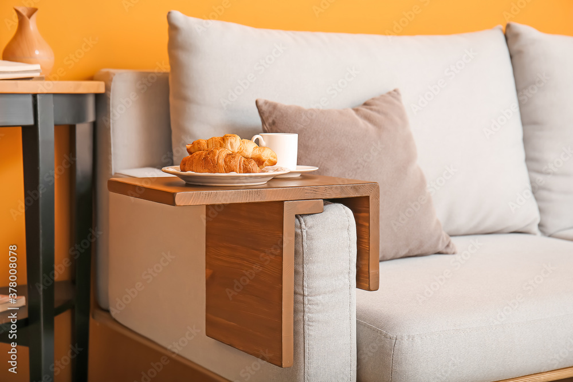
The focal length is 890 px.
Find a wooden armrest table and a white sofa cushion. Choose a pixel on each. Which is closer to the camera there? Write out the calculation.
Wooden armrest table: pixel (261, 250), depth ≈ 141.4 cm
White sofa cushion: pixel (356, 77), depth ≈ 196.3 cm
Depths: 141.4 < 196.3
Closer to the camera: wooden armrest table
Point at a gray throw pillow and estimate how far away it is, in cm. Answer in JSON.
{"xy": [369, 160], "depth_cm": 174.8}
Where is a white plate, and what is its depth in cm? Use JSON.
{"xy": [226, 176], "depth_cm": 131.8}
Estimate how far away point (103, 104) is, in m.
1.89
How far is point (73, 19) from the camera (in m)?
2.00
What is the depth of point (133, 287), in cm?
177.9
